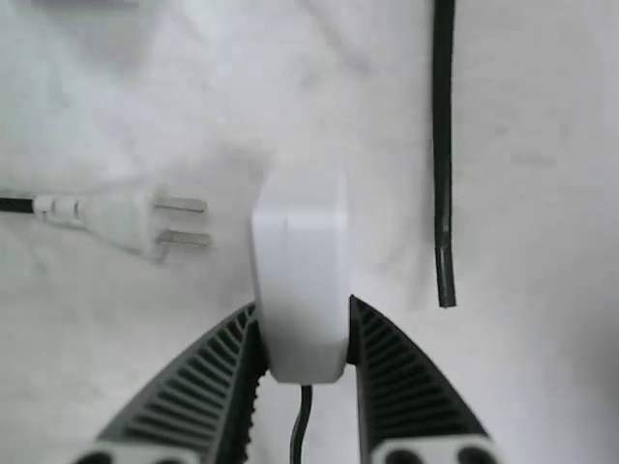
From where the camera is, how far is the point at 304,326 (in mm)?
106

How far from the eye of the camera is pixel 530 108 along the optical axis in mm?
132

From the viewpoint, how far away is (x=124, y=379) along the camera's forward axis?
17.8cm

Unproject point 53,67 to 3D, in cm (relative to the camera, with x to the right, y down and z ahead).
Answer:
(-7.5, -4.9, 12.8)

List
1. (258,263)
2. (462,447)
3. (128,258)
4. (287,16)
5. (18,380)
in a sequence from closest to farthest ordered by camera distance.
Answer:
1. (462,447)
2. (258,263)
3. (287,16)
4. (128,258)
5. (18,380)

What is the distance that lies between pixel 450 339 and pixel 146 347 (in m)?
0.12

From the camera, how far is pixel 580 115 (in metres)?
0.13

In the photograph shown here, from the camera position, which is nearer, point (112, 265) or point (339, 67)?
point (339, 67)

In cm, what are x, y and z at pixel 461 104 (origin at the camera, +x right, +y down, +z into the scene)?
(4.5, -3.8, 13.1)

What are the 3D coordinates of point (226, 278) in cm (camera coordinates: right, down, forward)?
(-3.0, 1.7, 15.8)

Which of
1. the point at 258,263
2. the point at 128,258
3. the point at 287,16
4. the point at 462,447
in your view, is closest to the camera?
the point at 462,447

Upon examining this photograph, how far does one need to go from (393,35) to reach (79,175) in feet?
0.35

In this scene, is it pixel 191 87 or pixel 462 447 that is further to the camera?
pixel 191 87

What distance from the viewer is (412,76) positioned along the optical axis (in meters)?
0.13

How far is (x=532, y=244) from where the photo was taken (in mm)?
151

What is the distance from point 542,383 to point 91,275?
18.0 cm

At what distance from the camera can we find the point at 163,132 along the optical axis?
136mm

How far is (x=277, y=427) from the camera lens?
0.622ft

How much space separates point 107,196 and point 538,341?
0.534 feet

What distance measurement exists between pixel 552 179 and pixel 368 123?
0.205 ft

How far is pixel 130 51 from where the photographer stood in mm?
126
